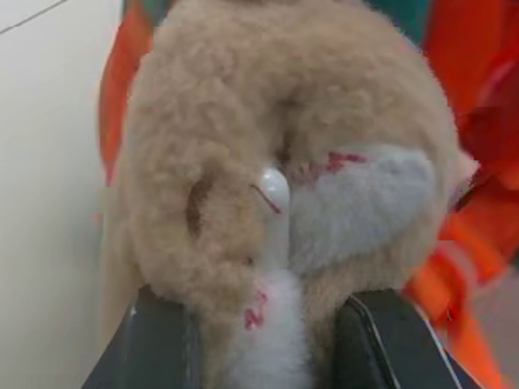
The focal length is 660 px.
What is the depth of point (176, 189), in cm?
8.0
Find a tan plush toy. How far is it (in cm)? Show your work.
Pixel: (289, 172)
Opposite edges: (116, 170), (400, 286)
Apparent size = sqrt((400 - 116)^2 + (286 - 170)^2) = 307 px
Physical size ≈ 4.0 cm
Depth = focal length * physical size / apparent size = 660 * 4.0 / 307 = 8.6 cm
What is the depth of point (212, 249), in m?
0.08
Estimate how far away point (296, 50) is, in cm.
8.2
